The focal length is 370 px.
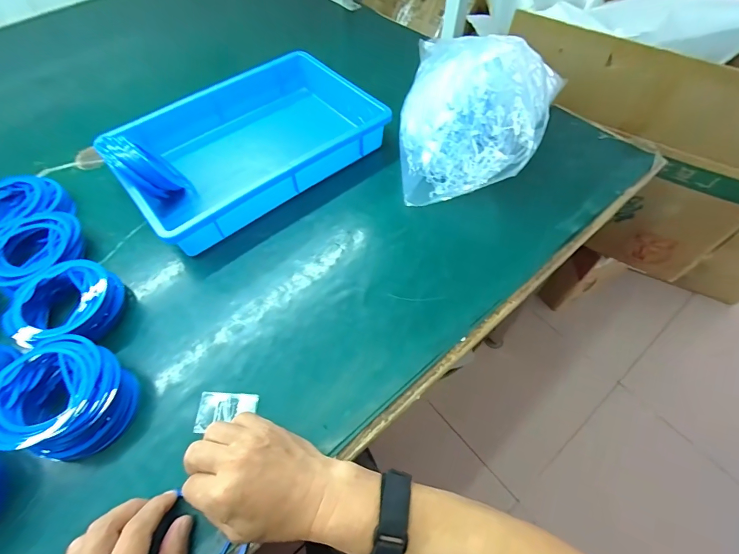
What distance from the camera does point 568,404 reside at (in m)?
1.129

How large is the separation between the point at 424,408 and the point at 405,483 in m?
0.763

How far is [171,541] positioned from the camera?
312mm

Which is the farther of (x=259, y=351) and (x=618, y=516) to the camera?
(x=618, y=516)

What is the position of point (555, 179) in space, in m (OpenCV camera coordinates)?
(0.285, -0.149, 0.570)

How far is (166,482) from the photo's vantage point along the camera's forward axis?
0.359 m

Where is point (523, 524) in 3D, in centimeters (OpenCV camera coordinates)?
(12.3, 19.8, 29.9)

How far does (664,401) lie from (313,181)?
1224 millimetres

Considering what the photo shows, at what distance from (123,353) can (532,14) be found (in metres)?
0.905

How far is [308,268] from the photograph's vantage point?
476mm

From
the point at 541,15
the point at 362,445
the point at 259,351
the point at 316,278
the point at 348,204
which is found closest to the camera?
the point at 362,445

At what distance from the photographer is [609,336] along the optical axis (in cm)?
120.3

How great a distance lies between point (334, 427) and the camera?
14.75 inches

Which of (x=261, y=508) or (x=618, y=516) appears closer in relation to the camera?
(x=261, y=508)

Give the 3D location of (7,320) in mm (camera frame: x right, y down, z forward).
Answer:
(-405, 49, 416)

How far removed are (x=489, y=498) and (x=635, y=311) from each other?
0.767 meters

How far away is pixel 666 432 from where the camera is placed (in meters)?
1.080

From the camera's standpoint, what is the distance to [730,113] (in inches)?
26.29

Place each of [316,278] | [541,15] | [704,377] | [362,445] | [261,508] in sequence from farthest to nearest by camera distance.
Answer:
[704,377] → [541,15] → [316,278] → [362,445] → [261,508]

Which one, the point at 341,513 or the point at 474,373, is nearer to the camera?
the point at 341,513

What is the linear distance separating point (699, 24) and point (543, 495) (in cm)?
117.0

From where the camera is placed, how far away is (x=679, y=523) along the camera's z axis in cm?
99.7

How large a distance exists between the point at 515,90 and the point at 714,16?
24.93 inches
